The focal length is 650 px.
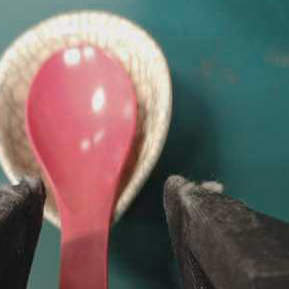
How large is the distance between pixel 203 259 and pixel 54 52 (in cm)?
12.9

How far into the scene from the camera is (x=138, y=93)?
0.742 feet

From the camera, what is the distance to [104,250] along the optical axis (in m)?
0.17

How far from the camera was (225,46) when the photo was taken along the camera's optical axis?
26.1 cm

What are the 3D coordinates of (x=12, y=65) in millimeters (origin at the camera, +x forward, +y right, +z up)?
(228, -47, 28)

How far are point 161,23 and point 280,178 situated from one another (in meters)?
0.09

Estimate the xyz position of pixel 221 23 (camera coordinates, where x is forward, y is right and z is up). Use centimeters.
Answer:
(26.9, 3.1, 5.0)

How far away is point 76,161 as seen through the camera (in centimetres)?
20.9

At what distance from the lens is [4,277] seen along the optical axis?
0.405 ft

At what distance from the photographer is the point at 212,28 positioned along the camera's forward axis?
268 mm

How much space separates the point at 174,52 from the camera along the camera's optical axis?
10.29 inches

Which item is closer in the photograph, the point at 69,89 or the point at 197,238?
the point at 197,238

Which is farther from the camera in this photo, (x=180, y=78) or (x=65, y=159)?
(x=180, y=78)

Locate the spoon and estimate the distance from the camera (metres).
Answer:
[83, 133], 0.218 metres

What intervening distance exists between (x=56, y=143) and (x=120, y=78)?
0.104 feet

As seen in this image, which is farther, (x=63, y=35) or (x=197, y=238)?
(x=63, y=35)

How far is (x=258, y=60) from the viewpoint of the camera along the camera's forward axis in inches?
10.06

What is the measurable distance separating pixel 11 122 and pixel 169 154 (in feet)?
0.19
